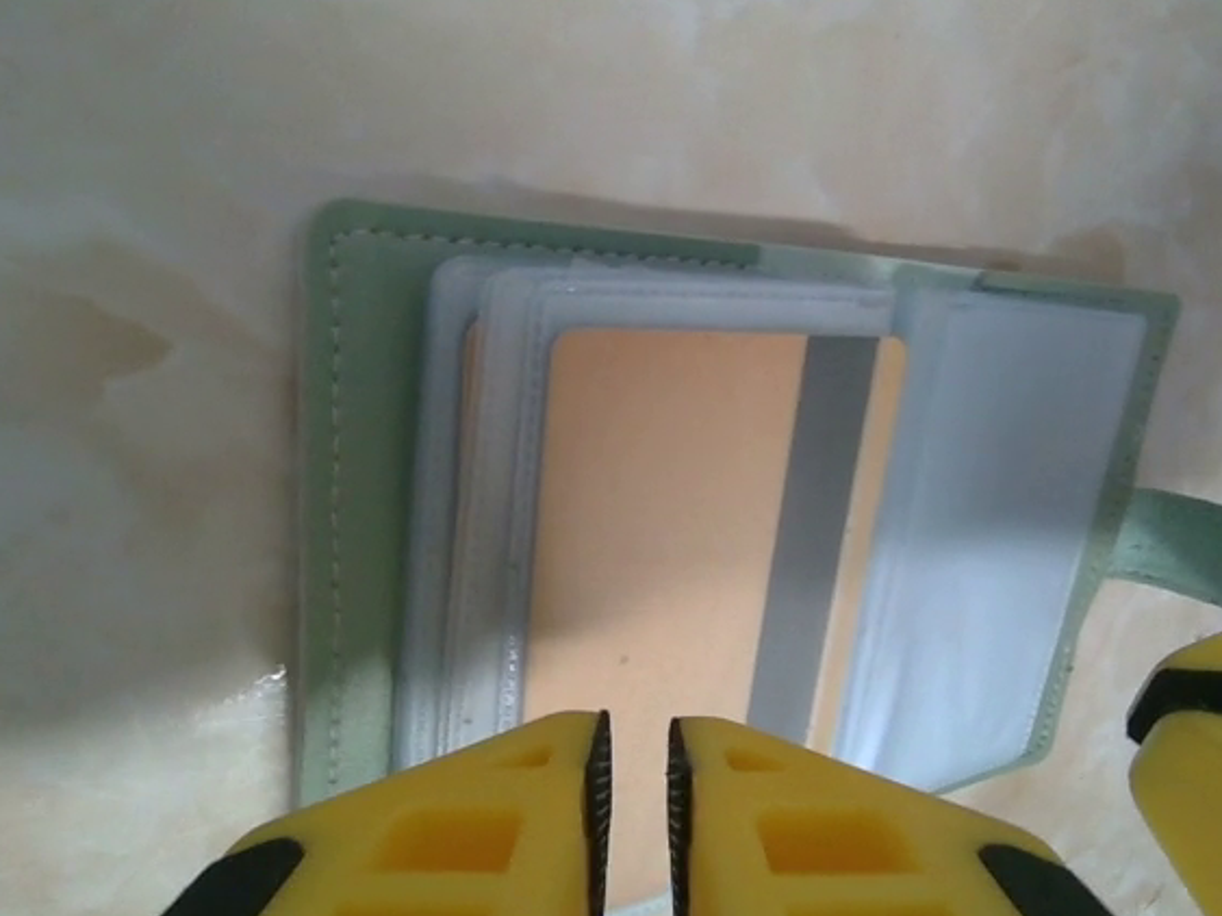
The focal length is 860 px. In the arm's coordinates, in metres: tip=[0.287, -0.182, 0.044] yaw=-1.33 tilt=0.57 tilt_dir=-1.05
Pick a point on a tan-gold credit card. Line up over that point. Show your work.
Tan-gold credit card: at (650, 524)
Where the gripper would land: (555, 663)
Gap right in the image ~ 0.014 m
Gap up in the image ~ 0.016 m
Image right, in the arm's axes = (cos(yaw), sin(yaw)) = (cos(-1.33), sin(-1.33)) = (0.238, -0.971)
Image up, in the arm's axes = (-sin(yaw), cos(yaw)) = (0.971, 0.238)
Move = gap right * image right + gap up * image up = 0.014 * (0.238, -0.971) + 0.016 * (0.971, 0.238) = (0.019, -0.010) m
Goal = tip + move = (0.287, -0.182) + (0.019, -0.010) = (0.306, -0.192) m
Length of the move = sqrt(0.019**2 + (-0.010)**2) = 0.021 m
Lined up before moving (within 0.02 m)? 0.021 >= 0.02, so no
